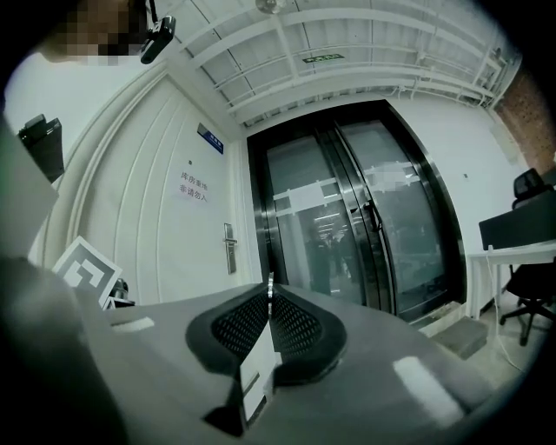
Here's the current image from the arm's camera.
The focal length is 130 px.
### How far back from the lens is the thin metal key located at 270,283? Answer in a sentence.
The depth of the thin metal key located at 270,283 is 10.0 centimeters.

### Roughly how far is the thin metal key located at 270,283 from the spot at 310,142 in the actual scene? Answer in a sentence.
The spot at 310,142 lies at a distance from the thin metal key located at 270,283 of about 159.8 centimeters.

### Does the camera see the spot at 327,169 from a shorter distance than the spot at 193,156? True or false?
False.

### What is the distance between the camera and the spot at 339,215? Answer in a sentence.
Measured from the camera, the spot at 339,215 is 108.6 centimeters away.

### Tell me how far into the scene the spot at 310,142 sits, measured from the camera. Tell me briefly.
The spot at 310,142 sits 134.3 centimeters from the camera.

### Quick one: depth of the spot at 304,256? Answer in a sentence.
By my estimate, the spot at 304,256 is 111.4 centimeters from the camera.

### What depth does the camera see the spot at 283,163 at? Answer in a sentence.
In this image, the depth of the spot at 283,163 is roughly 139.1 centimeters.

